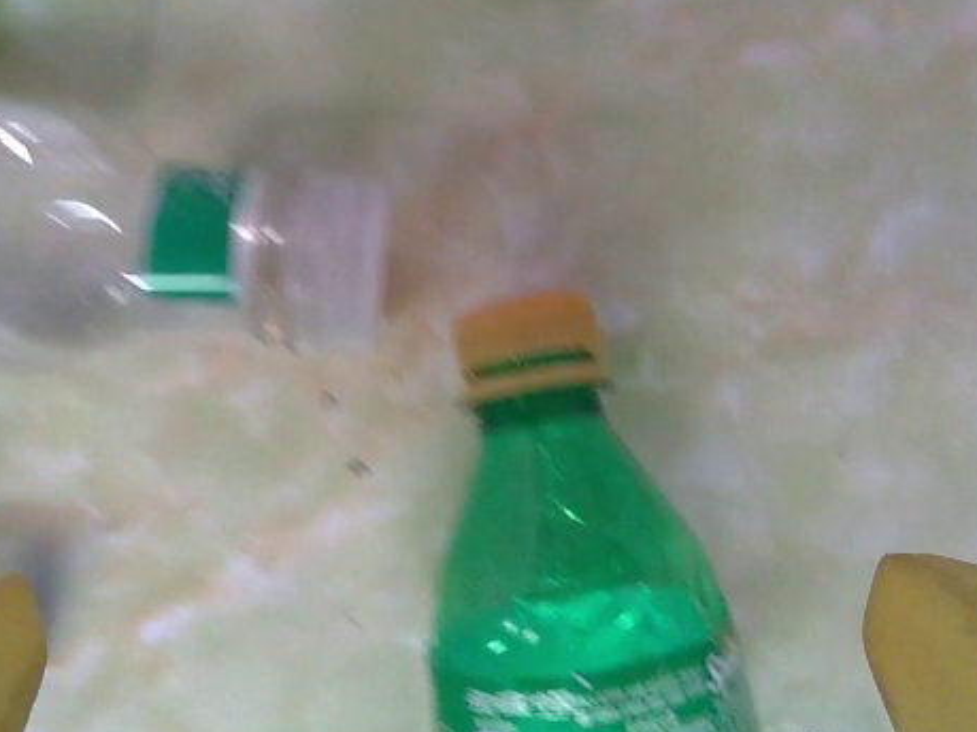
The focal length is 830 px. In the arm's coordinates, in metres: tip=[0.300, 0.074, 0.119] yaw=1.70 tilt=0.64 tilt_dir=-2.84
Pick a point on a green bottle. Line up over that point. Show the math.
Green bottle: at (584, 658)
Where the gripper would land: (494, 544)
Offset right in the image ≈ 0.015 m
Offset up in the image ≈ -0.017 m
Image right, in the arm's axes = (cos(yaw), sin(yaw)) = (cos(1.70), sin(1.70)) = (-0.129, 0.992)
Image up, in the arm's axes = (-sin(yaw), cos(yaw)) = (-0.992, -0.129)
Move = offset right × image right + offset up × image up = 0.015 × (-0.129, 0.992) + (-0.017) × (-0.992, -0.129) = (0.015, 0.017) m
Target = tip + move = (0.300, 0.074) + (0.015, 0.017) = (0.315, 0.091) m
Distance to move = √(0.015² + 0.017²) = 0.023 m
Lined up before moving (within 0.02 m)? 0.023 ≥ 0.02, so no
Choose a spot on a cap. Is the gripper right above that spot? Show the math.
Cap: at (526, 343)
Where the gripper would land: (494, 544)
Offset right in the image ≈ 0.007 m
Offset up in the image ≈ 0.038 m
Image right, in the arm's axes = (cos(yaw), sin(yaw)) = (cos(1.70), sin(1.70)) = (-0.129, 0.992)
Image up, in the arm's axes = (-sin(yaw), cos(yaw)) = (-0.992, -0.129)
Move = offset right × image right + offset up × image up = 0.007 × (-0.129, 0.992) + 0.038 × (-0.992, -0.129) = (-0.039, 0.002) m
Target = tip + move = (0.300, 0.074) + (-0.039, 0.002) = (0.261, 0.076) m
Distance to move = √((-0.039)² + 0.002²) = 0.039 m
Lined up (within 0.02 m)? 0.039 ≥ 0.02, so no
